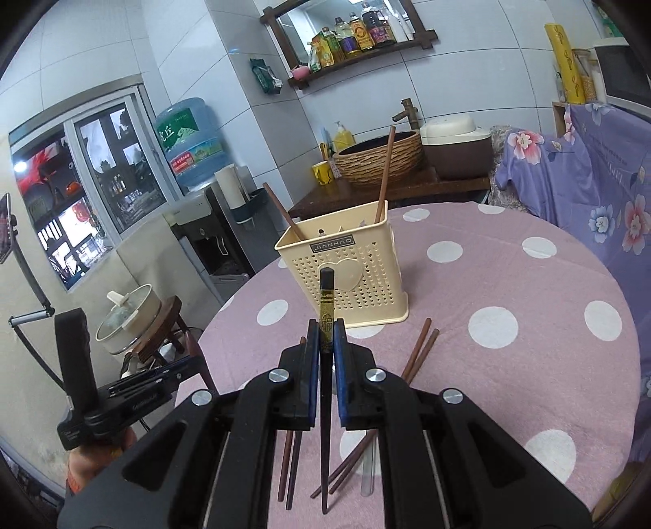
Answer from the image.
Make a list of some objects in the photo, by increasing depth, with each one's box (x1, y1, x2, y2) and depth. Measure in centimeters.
1. brown wooden chopstick: [310, 318, 439, 499]; 26.3 cm
2. beige plastic basket: [275, 201, 409, 328]; 28.0 cm
3. wooden stool: [131, 296, 189, 365]; 50.2 cm
4. white electric pot: [96, 284, 162, 355]; 55.5 cm
5. brown rice cooker: [420, 114, 494, 180]; 59.1 cm
6. woven brown basin: [334, 131, 424, 186]; 81.3 cm
7. white paper towel roll: [215, 164, 245, 210]; 85.7 cm
8. yellow soap bottle: [332, 121, 356, 153]; 112.6 cm
9. yellow mug: [312, 161, 334, 185]; 116.6 cm

